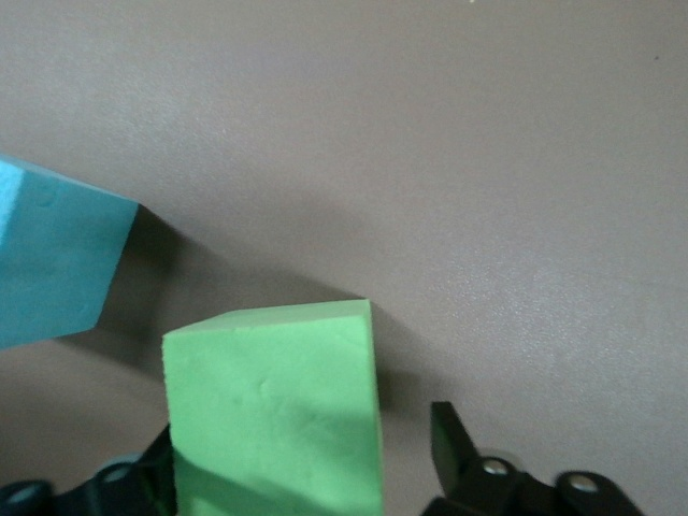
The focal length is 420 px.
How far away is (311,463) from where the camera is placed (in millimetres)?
115

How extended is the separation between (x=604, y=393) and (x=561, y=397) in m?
0.018

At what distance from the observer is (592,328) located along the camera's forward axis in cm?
17.3

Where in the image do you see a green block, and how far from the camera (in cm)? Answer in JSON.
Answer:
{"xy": [274, 413], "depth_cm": 11.4}

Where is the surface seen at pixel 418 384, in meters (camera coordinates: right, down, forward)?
(0.030, 0.053, 0.176)

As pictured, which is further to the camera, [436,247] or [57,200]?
[436,247]

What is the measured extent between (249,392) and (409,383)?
8.3cm

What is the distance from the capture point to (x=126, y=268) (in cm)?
18.2

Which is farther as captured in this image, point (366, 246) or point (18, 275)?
point (366, 246)

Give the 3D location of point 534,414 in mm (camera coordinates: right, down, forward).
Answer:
(79, 65, 174)

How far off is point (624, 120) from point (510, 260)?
0.246ft

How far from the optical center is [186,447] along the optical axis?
4.59 inches

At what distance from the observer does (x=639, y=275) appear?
172 mm

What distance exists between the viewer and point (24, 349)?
0.184m

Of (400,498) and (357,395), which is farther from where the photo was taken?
(400,498)

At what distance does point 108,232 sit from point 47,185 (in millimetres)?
40

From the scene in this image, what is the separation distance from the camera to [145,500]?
91 millimetres

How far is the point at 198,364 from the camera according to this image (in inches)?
4.57
